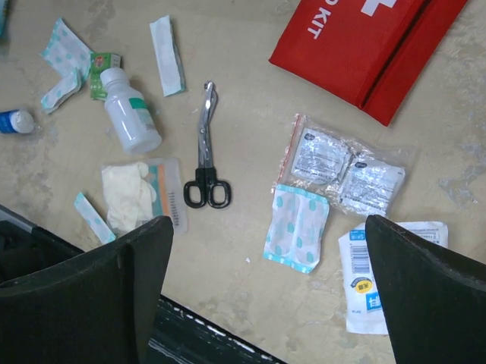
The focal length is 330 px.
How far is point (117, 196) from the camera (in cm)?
42.6
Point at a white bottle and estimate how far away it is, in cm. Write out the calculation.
Location: (125, 106)
Edges: (109, 68), (146, 152)
Size in pixels = √((146 - 109)² + (152 - 68)²) = 92 px
Real size ≈ 10.5 cm
Distance from the camera = focal length · real size / size in pixels = 330 · 10.5 / 92 = 37.7 cm
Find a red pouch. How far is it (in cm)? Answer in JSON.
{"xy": [358, 45], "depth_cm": 29.6}
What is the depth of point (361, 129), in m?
0.323
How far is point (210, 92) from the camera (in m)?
0.374
